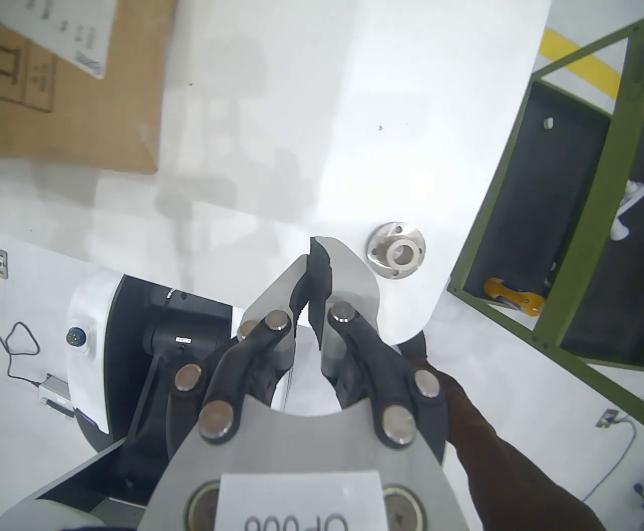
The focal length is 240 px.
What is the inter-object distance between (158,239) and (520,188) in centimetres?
94.6

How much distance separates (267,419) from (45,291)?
132.4 centimetres

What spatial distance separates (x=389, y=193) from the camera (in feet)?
0.744

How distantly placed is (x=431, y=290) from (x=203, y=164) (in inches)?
10.19

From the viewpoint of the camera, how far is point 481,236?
70.7 centimetres

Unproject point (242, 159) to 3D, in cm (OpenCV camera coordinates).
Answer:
(-6.5, -9.1, 22.2)

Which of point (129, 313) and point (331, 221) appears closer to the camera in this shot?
point (331, 221)

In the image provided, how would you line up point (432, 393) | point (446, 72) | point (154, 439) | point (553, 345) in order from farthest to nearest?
point (154, 439) → point (553, 345) → point (446, 72) → point (432, 393)

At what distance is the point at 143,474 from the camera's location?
553 millimetres

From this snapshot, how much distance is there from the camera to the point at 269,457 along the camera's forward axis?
2.12 inches

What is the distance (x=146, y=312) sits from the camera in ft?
2.146

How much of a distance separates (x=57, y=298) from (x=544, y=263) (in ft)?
5.880

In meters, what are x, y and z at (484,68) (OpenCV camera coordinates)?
(0.155, -0.171, 0.199)

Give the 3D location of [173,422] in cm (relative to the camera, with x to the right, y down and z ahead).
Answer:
(-3.7, 4.4, 6.2)

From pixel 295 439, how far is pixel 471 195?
0.831 ft

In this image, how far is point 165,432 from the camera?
0.605 metres

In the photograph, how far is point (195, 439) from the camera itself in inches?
2.19

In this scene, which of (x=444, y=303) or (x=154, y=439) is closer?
(x=154, y=439)

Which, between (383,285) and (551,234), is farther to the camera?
(551,234)

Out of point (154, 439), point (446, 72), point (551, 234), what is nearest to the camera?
point (446, 72)

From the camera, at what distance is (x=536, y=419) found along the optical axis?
40.99 inches

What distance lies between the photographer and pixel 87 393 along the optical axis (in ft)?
1.976

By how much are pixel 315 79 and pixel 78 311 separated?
2.395 ft
